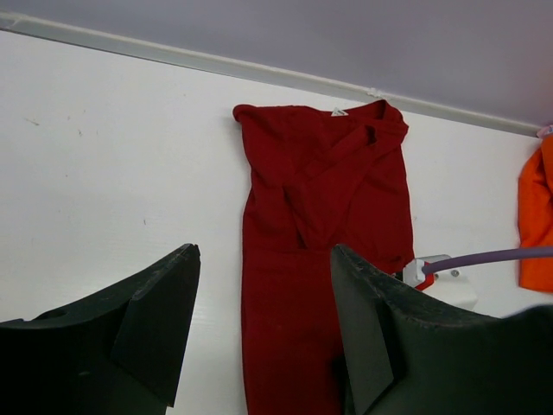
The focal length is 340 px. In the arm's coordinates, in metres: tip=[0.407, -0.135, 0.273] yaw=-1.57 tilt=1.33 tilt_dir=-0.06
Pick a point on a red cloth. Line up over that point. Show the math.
Red cloth: at (329, 185)
Where the gripper would land: (220, 322)
Error right in the image ≈ 0.131 m
Error up in the image ≈ 0.175 m
Image right, in the arm's axes = (cos(yaw), sin(yaw)) = (cos(-1.57), sin(-1.57)) = (0.001, -1.000)
Image up, in the arm's axes = (-sin(yaw), cos(yaw)) = (1.000, 0.001)
Move = error right × image right + error up × image up = 0.131 × (0.001, -1.000) + 0.175 × (1.000, 0.001) = (0.175, -0.131) m
Target = tip + move = (0.407, -0.135) + (0.175, -0.131) = (0.582, -0.266) m
Distance to move = √(0.175² + (-0.131)²) = 0.219 m
Lined up before the move (within 0.02 m)? 0.219 ≥ 0.02, so no
